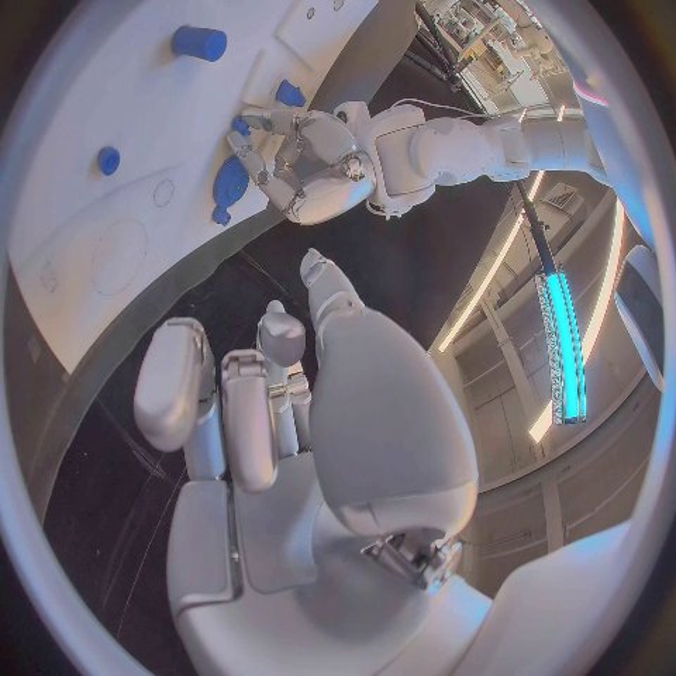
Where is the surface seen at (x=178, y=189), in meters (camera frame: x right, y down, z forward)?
(-0.152, -0.118, 0.130)

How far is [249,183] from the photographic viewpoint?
0.800 feet

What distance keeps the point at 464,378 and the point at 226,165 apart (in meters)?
3.332

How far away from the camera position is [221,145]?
0.146 meters

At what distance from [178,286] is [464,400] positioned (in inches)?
122.92

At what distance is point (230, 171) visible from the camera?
0.176 meters

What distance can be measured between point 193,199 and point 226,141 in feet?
0.208

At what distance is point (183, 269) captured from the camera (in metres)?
0.215

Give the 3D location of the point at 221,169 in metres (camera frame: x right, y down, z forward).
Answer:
(-0.129, -0.159, 0.169)

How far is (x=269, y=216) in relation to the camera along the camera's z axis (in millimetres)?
421

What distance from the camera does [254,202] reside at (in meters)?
0.301

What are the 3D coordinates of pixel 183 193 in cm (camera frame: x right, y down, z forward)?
(-15.3, -12.0, 14.0)

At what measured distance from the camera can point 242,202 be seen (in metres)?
0.267

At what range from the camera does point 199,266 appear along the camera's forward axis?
0.837 feet

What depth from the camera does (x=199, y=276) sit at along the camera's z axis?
0.885ft
